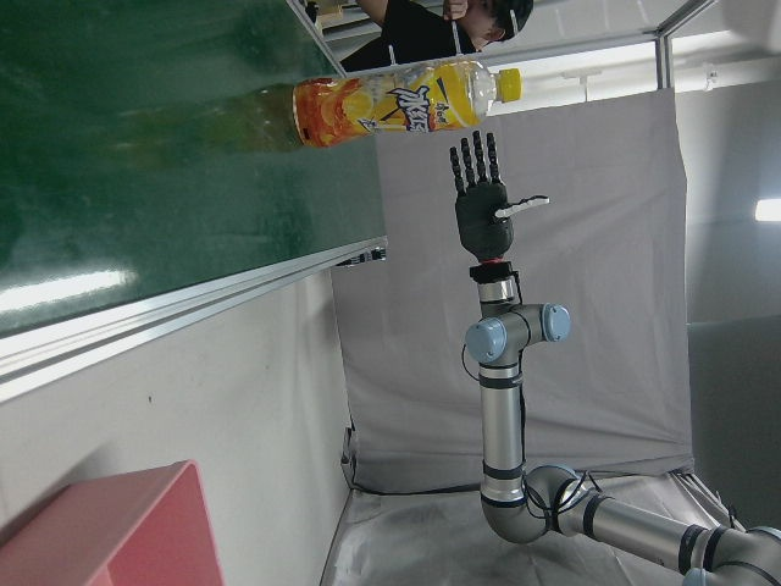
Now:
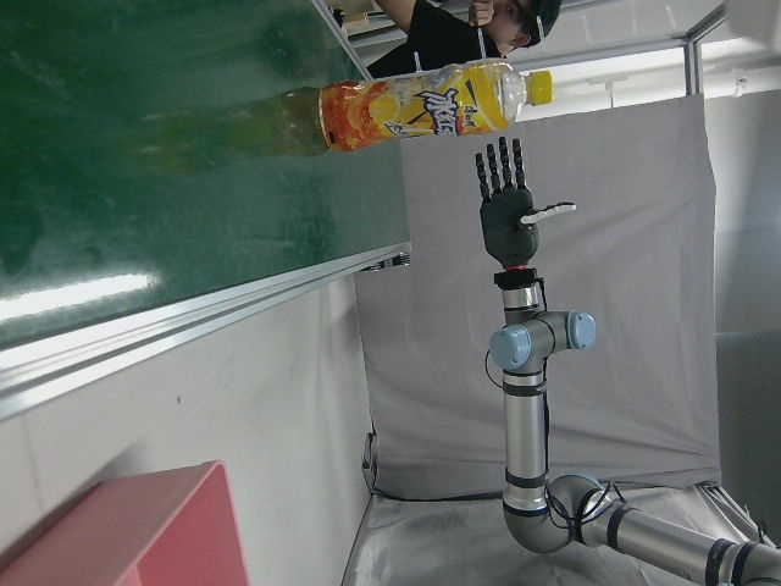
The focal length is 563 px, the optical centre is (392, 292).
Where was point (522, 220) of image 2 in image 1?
[497, 214]
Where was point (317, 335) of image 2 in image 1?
[294, 331]
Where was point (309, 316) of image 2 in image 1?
[285, 312]
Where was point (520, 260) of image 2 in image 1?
[495, 254]
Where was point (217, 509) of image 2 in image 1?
[190, 509]
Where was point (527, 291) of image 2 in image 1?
[503, 284]
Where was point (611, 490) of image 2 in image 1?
[587, 479]
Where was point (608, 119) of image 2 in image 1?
[581, 112]
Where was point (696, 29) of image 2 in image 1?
[666, 24]
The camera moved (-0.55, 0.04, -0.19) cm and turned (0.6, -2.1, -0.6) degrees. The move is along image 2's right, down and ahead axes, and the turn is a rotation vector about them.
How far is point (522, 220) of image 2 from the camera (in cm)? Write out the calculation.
In image 1: (497, 214)
Lens distortion: small
Without the rotation = (497, 214) rotated by (-0.6, 2.1, 0.6) degrees = (519, 221)
Disparity in x = 519 - 522 = -3 px, too small to triangulate
Depth ≈ 112.1 cm
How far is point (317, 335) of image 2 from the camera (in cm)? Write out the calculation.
In image 1: (294, 331)
Lens distortion: small
Without the rotation = (294, 331) rotated by (-0.6, 2.1, 0.6) degrees = (315, 336)
Disparity in x = 315 - 317 = -2 px, too small to triangulate
Depth ≈ 115.8 cm
